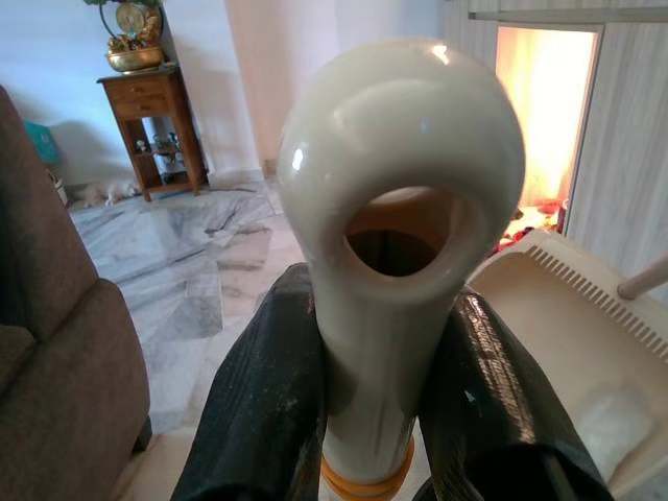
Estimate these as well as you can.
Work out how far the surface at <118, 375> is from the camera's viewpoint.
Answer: Estimated at 32.2 inches.
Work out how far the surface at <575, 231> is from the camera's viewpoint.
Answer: Estimated at 42.6 inches.
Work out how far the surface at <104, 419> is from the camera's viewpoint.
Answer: Estimated at 30.9 inches.
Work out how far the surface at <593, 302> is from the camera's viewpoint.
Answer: Estimated at 17.6 inches.
